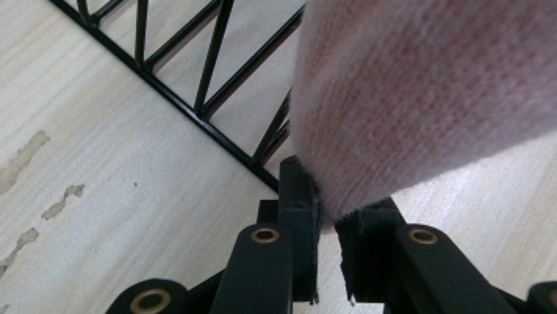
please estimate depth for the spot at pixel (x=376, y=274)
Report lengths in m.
0.079
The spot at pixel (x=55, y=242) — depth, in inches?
5.3
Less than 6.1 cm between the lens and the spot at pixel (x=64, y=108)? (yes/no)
No
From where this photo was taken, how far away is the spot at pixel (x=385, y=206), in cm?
8.0
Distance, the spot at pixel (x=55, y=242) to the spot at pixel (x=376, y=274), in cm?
12.4
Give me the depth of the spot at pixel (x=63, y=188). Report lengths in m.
0.140
